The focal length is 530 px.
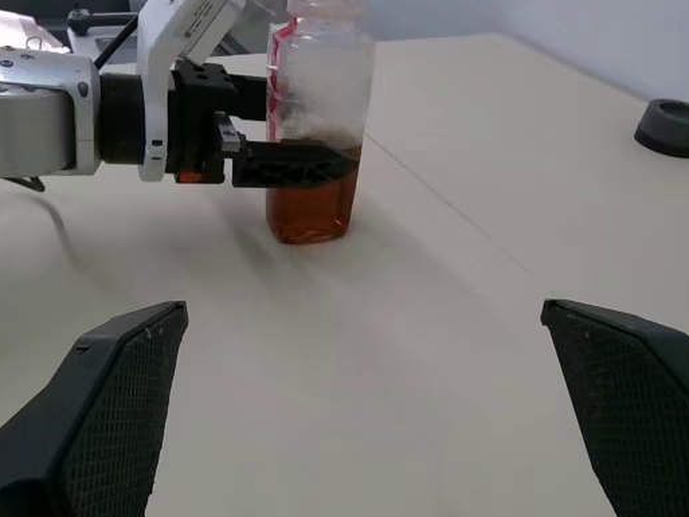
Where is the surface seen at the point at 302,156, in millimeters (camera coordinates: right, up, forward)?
(-26, 62, 321)

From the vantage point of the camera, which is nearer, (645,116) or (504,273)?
(504,273)

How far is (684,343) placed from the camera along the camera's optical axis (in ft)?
0.256

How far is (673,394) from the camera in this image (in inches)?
2.77

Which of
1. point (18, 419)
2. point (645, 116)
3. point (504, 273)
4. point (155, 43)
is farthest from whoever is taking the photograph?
point (645, 116)

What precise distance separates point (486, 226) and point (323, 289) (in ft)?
0.511

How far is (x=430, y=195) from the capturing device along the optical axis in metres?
0.450

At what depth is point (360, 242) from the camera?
388mm

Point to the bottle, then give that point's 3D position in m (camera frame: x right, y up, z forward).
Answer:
[320, 122], at (-0.015, 0.084, 0.328)

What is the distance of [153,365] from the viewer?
8.3cm

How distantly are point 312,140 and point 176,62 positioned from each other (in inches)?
3.59

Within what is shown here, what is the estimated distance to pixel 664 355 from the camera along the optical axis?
7.5 cm

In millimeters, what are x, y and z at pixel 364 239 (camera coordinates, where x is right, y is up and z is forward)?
(14, 14, 391)

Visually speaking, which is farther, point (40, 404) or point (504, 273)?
point (504, 273)

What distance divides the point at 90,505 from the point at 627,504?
0.074m

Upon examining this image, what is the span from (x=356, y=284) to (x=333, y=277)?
1.6 centimetres

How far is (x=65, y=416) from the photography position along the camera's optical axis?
0.060 metres

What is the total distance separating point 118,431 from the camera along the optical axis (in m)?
0.068
